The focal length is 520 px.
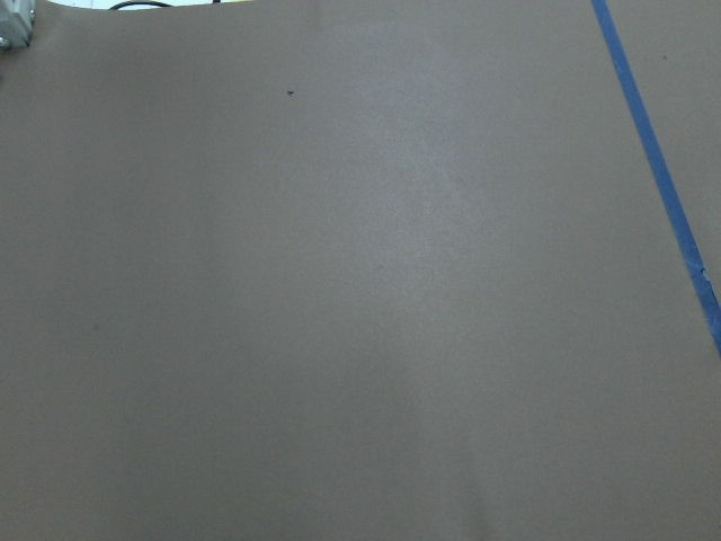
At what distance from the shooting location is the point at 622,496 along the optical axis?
9.77 inches

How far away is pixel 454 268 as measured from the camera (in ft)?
0.94

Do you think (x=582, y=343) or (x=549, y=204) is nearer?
(x=582, y=343)

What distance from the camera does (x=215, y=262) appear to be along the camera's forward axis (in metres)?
0.28

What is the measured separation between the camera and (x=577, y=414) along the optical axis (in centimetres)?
26.1

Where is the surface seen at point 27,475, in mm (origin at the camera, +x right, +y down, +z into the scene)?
(-156, 96, 242)

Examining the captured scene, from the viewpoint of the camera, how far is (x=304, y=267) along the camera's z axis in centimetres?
28.4

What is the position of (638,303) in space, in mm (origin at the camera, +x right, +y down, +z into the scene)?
(150, 19, 283)

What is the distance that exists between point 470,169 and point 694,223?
0.436 feet

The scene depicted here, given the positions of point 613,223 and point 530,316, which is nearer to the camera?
point 530,316

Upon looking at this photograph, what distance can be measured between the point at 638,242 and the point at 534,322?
81 mm

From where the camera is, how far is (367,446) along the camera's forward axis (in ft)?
0.83

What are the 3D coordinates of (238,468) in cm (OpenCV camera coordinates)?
(-5.9, 9.5, 24.7)

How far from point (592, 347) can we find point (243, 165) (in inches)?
8.58

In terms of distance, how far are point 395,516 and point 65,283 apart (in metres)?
0.21

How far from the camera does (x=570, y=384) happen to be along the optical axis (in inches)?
10.48

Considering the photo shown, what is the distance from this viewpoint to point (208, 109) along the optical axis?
31.7 centimetres

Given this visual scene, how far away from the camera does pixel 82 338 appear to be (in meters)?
0.27

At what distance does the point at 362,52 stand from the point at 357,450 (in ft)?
0.80

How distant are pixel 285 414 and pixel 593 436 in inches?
6.00

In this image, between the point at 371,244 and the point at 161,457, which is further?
the point at 371,244
